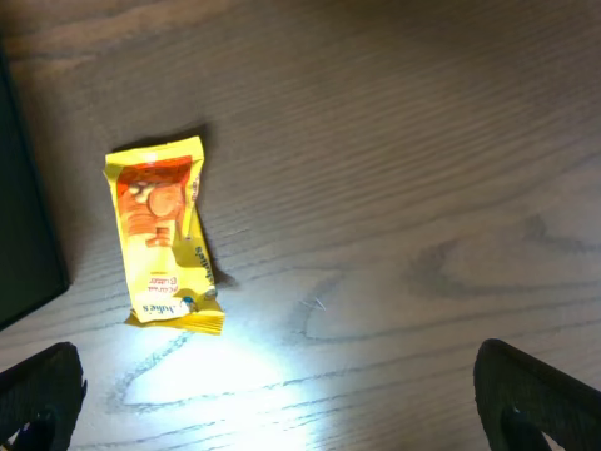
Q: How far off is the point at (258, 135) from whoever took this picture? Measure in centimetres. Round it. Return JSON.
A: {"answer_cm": 26}
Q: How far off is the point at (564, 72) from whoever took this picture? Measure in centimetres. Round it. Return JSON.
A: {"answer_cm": 26}
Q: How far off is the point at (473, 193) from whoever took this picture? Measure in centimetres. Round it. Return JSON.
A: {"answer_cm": 27}
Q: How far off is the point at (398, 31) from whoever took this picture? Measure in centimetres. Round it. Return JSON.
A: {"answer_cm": 25}
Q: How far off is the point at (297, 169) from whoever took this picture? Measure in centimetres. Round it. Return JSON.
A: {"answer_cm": 26}
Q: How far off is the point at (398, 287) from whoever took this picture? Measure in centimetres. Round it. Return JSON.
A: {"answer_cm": 28}
